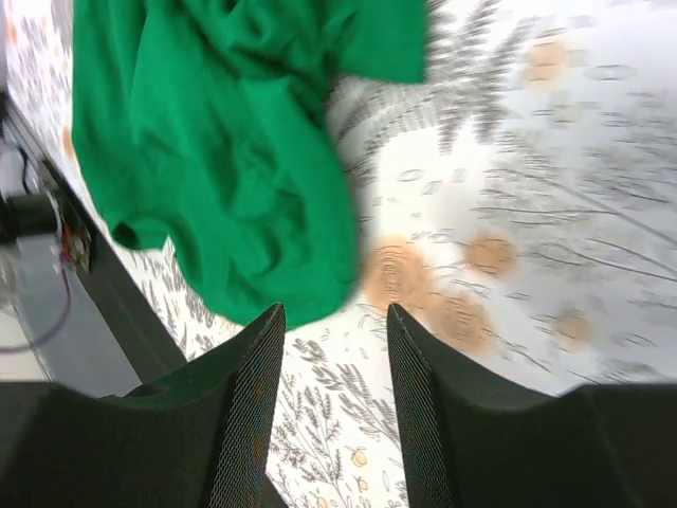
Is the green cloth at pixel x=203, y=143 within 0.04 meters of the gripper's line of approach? no
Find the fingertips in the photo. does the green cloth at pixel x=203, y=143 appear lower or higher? higher
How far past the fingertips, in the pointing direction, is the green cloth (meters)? 0.095 meters
